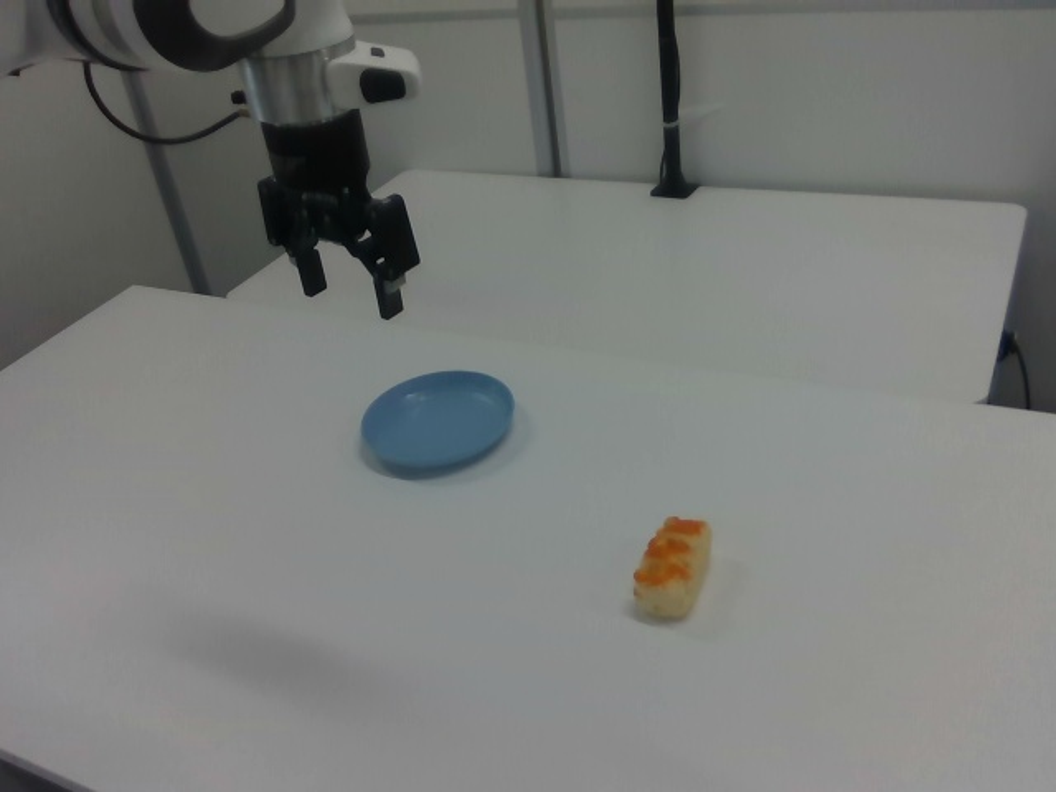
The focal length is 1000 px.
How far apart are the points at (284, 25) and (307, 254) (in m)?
0.223
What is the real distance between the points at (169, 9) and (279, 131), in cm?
15.6
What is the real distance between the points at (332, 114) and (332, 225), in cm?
8.6
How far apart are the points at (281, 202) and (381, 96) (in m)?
0.149
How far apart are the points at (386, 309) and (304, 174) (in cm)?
12.7
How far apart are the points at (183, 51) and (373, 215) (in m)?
0.184
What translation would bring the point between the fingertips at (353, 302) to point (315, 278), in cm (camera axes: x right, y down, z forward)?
-3.6, -2.3, 1.6
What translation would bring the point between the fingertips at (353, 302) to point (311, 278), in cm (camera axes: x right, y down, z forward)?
-3.9, -2.2, 1.2
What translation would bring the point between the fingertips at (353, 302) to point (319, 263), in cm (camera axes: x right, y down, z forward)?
-3.3, -3.6, 1.5
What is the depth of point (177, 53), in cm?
62.6
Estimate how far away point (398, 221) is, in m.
0.775
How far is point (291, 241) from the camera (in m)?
0.844
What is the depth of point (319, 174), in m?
0.753
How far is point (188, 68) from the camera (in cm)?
63.9
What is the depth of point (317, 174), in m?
0.753
